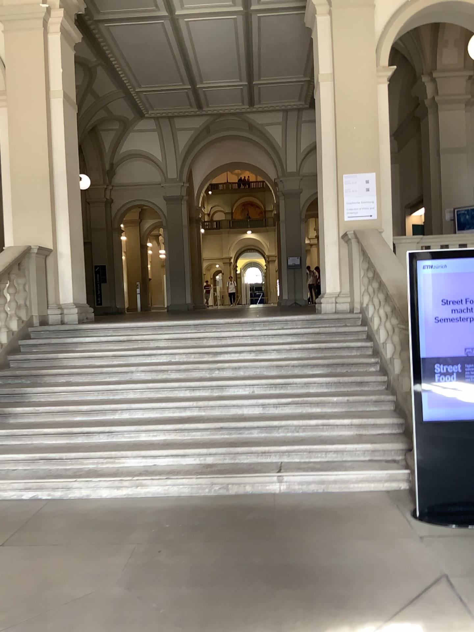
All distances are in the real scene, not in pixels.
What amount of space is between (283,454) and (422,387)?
131cm

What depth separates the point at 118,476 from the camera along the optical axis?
4367 mm

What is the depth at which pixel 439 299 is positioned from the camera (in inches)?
142

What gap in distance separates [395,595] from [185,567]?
1.16 meters

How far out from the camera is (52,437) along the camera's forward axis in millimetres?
4652

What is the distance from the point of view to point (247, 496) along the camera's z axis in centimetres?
407

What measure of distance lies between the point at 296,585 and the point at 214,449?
1753 millimetres

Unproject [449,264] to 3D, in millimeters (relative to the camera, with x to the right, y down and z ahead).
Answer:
(1440, -303, 3562)

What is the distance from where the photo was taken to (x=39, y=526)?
371 centimetres

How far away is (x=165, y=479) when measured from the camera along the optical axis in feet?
14.3

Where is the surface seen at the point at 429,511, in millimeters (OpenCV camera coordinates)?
(1287, 1343, 3510)

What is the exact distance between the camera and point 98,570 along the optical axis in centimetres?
305

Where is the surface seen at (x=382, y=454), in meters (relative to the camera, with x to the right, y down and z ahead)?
(1.22, 1.21, 4.39)

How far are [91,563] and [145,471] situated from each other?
126cm

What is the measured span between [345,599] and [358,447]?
1.88 m

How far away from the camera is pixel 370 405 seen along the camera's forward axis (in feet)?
16.4

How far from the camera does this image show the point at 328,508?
3.81 m
